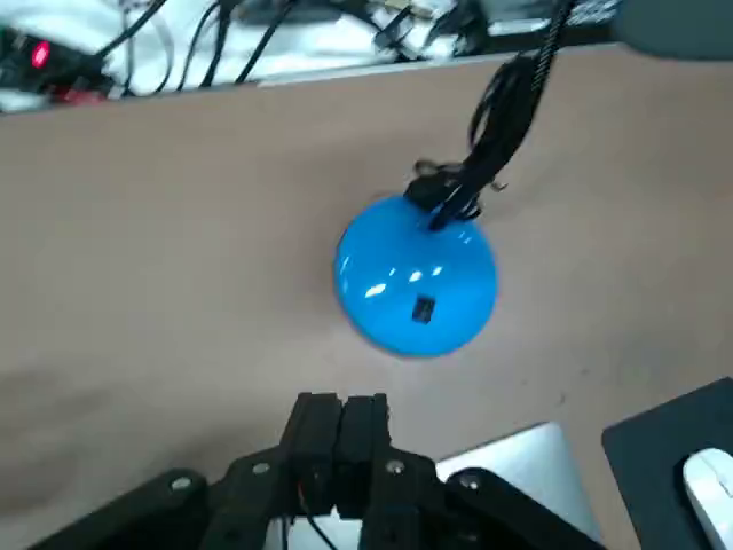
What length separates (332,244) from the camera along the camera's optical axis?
0.367 metres

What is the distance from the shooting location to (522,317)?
15.29 inches

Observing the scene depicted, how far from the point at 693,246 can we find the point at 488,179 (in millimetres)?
308

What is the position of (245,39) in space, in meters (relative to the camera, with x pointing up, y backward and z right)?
(0.221, -0.404, -0.114)

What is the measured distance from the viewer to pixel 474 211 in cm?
36.3

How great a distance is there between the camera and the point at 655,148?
47.2 centimetres

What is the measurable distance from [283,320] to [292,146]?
0.151m

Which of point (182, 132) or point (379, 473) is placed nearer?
point (379, 473)

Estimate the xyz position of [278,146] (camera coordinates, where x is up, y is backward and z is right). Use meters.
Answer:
(0.114, -0.377, -0.078)

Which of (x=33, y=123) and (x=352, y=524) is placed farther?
(x=33, y=123)

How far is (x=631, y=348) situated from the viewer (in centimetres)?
40.4

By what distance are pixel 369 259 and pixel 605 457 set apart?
0.858 feet

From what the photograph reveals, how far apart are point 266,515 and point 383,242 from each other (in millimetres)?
293

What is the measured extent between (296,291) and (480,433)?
18.6 cm

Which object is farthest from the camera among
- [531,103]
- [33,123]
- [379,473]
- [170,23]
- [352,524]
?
[170,23]

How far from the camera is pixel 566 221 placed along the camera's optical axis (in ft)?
1.389

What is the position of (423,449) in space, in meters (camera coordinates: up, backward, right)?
(-0.131, -0.341, 0.041)

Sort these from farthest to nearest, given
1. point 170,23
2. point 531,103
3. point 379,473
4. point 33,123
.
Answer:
point 170,23, point 33,123, point 531,103, point 379,473

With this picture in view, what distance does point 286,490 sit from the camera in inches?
4.11

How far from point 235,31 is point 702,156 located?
1.660 ft

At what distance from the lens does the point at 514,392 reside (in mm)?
370

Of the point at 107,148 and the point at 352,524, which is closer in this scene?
the point at 352,524

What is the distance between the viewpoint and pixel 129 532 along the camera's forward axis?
0.084 m
